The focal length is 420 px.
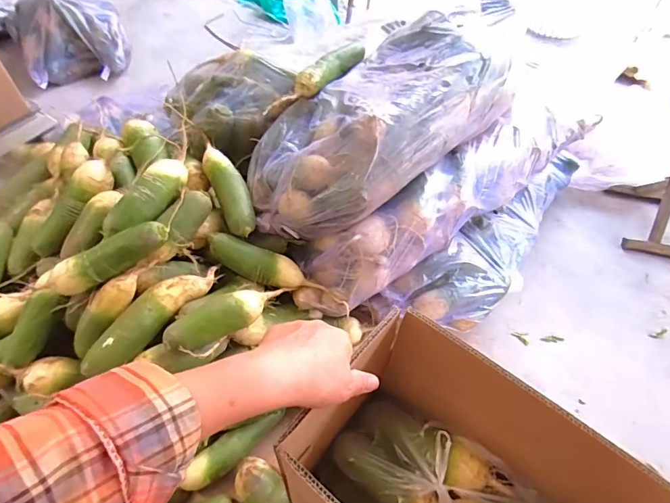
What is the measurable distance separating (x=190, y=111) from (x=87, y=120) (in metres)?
0.333

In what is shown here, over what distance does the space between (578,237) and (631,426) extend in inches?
20.85

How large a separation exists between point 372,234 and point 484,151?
313 mm

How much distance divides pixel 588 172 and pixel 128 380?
52.90 inches

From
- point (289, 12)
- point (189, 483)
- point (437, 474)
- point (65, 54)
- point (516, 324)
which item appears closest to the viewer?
point (437, 474)

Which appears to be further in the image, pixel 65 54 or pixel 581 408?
pixel 65 54

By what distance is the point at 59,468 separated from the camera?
221mm

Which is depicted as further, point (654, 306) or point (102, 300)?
point (654, 306)

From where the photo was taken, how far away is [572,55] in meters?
1.635

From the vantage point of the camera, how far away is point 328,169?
71.1 cm

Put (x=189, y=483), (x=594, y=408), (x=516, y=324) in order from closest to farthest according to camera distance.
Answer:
(x=189, y=483) → (x=594, y=408) → (x=516, y=324)

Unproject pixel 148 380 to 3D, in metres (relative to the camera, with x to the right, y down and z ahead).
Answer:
(-0.119, 0.082, 0.271)

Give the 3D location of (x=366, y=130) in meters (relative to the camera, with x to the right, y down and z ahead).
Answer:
(0.052, -0.196, 0.692)

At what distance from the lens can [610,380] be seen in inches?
34.28

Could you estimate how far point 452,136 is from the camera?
0.755 meters

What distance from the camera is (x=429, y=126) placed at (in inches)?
28.65

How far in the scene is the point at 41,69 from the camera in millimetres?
1460

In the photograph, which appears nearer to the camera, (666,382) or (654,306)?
(666,382)

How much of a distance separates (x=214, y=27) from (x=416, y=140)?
153.8cm

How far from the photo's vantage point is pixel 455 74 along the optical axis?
29.47 inches

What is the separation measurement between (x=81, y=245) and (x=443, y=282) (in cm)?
66.4

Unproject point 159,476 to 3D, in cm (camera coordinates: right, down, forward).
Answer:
(-10.2, 13.1, 24.6)

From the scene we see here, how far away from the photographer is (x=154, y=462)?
0.243 meters
